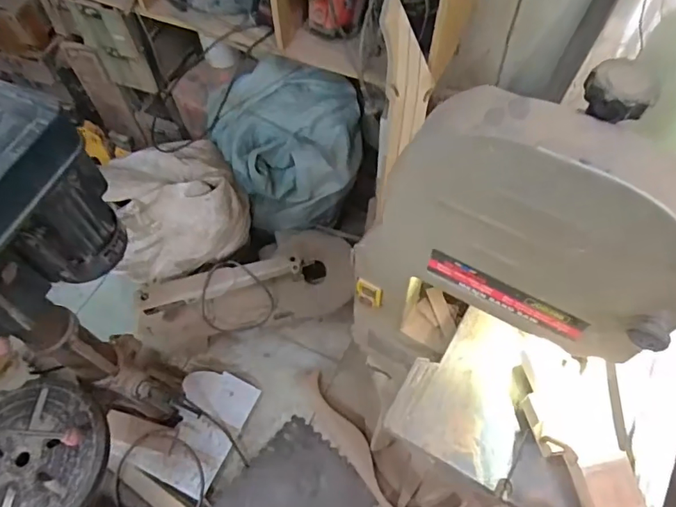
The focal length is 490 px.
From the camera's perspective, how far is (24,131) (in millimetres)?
597

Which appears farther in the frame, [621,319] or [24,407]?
[24,407]

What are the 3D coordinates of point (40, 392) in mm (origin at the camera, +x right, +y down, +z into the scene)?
(-552, 257, 914)

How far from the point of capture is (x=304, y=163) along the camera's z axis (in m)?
1.32

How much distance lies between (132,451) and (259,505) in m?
0.34

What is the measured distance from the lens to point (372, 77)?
3.546 feet

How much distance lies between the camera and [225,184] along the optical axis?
1.20 meters

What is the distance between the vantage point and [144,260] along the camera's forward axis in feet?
4.35

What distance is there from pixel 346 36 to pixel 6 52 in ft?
3.63

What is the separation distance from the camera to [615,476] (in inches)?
20.15

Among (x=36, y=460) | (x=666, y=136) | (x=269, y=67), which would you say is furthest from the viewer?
(x=269, y=67)

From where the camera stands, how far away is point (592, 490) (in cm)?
50.5

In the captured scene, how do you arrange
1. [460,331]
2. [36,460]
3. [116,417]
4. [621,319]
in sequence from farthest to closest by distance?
[116,417]
[36,460]
[460,331]
[621,319]

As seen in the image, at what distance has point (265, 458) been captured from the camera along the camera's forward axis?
125.1cm

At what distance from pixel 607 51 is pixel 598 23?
0.193 feet

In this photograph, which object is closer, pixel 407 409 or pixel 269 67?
pixel 407 409

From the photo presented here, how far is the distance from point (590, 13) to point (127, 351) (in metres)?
1.17

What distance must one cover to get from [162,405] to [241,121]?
2.502 ft

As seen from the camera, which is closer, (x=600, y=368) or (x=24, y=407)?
(x=600, y=368)

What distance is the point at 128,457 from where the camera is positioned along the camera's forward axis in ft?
3.95

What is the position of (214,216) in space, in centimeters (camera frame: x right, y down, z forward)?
(-29.9, -8.9, 119.1)

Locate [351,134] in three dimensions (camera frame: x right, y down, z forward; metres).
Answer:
(0.036, -0.323, 1.342)

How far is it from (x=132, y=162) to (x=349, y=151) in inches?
22.77
